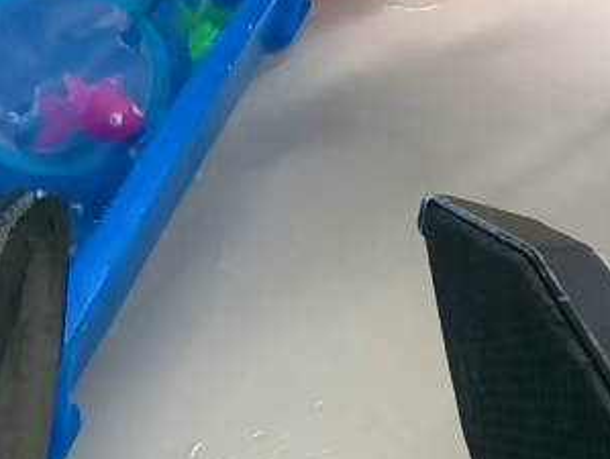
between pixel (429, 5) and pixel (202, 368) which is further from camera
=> pixel (429, 5)
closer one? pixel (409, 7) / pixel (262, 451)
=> pixel (262, 451)
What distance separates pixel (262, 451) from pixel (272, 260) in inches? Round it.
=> 3 inches
